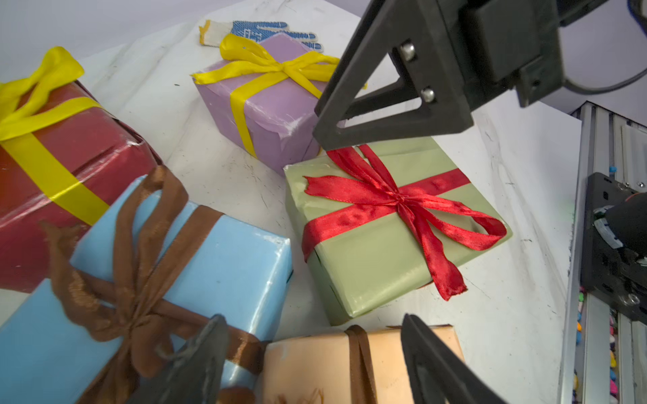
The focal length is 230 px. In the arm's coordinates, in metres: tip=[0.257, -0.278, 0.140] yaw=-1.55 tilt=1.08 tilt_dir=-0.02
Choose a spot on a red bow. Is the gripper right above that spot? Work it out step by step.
Red bow: pixel (395, 199)
Going straight down, the gripper lands at: (310, 341)
Offset right in the image ≈ 0.071 m
Offset up in the image ≈ 0.099 m
Image right, in the arm's axes = (cos(yaw), sin(yaw)) = (cos(-1.55), sin(-1.55)) = (0.021, -1.000)
Image up, in the arm's axes = (-sin(yaw), cos(yaw)) = (1.000, 0.021)
Move = offset right × image right + offset up × image up = 0.071 × (0.021, -1.000) + 0.099 × (1.000, 0.021) = (0.100, -0.069) m
New position = tip + move = (0.257, -0.278) + (0.100, -0.069) = (0.357, -0.347) m
Distance to move = √(0.100² + (-0.069)²) = 0.121 m
Lined up (within 0.02 m)? 0.121 ≥ 0.02, so no
